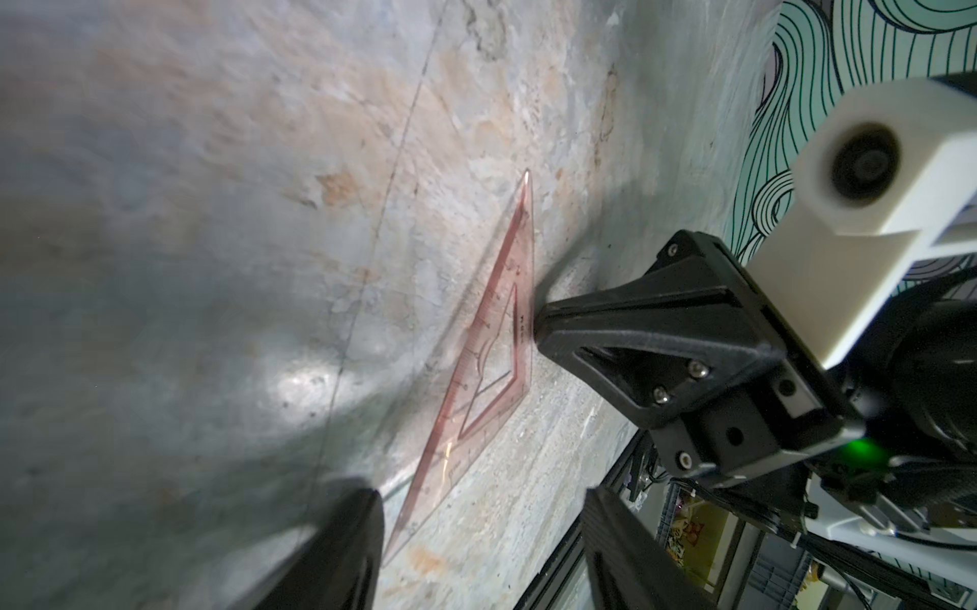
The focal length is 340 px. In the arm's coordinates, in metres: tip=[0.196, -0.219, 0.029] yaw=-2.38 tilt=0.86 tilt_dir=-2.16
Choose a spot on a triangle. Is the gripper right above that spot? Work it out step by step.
Triangle: at (491, 359)
Where the gripper would land: (423, 460)
Gap right in the picture ≈ 0.033 m
Gap up in the picture ≈ 0.022 m
Picture right, in the arm's axes = (cos(yaw), sin(yaw)) = (cos(-2.38), sin(-2.38)) = (-0.724, -0.690)
Picture up, in the arm's axes = (-sin(yaw), cos(yaw)) = (0.690, -0.724)
Move = gap right × picture right + gap up × picture up = 0.033 × (-0.724, -0.690) + 0.022 × (0.690, -0.724) = (-0.009, -0.039) m
New position = tip + move = (0.196, -0.219) + (-0.009, -0.039) = (0.187, -0.258) m
Distance to move = √((-0.009)² + (-0.039)²) = 0.040 m
Lined up (within 0.02 m)? 0.040 ≥ 0.02, so no
